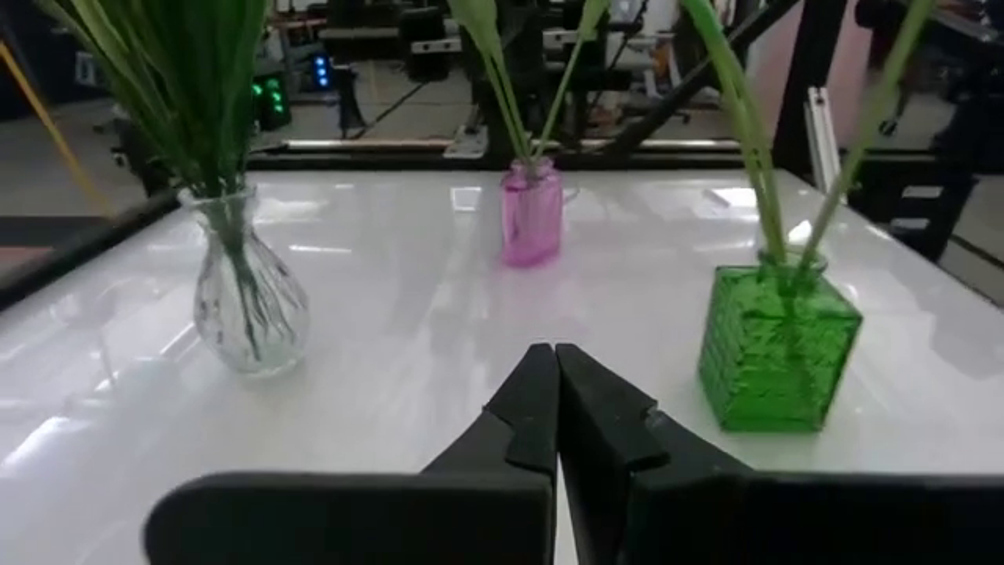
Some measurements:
**Question:** From the camera's view, which side of the pink vase at column 531, row 195 faces away from the green vase at column 782, row 322, left or right, so a sideways reach there won't hit the green vase at column 782, row 322?
**Answer:** left

**Question:** Does nudging the green vase at column 782, row 322 toward the left edge of the picture mean closing in on the pink vase at column 531, row 195 sideways?
**Answer:** yes

